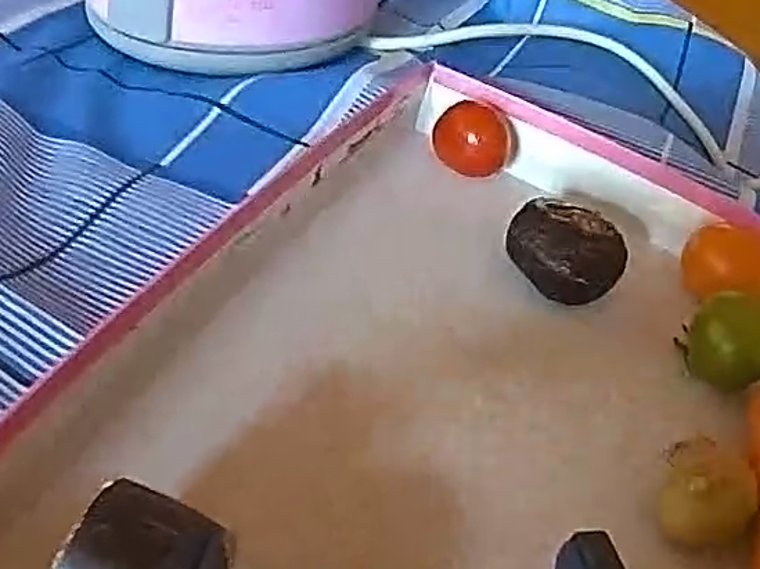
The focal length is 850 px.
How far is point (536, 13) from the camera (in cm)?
48.1
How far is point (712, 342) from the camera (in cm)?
25.7
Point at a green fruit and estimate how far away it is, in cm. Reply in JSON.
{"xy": [735, 338], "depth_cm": 25.4}
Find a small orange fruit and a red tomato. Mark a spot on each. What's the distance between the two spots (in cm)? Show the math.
Small orange fruit: at (728, 262), depth: about 28.8 cm
Red tomato: at (472, 137), depth: about 31.6 cm
Gap across the image: about 10.2 cm
Depth gap = 31.6 - 28.8 = 2.8 cm
Total distance = sqrt(gap across the image^2 + depth gap^2) = sqrt(10.2^2 + 2.8^2) = 10.6 cm
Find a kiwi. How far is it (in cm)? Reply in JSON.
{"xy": [703, 497], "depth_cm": 21.1}
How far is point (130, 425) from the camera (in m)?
0.202
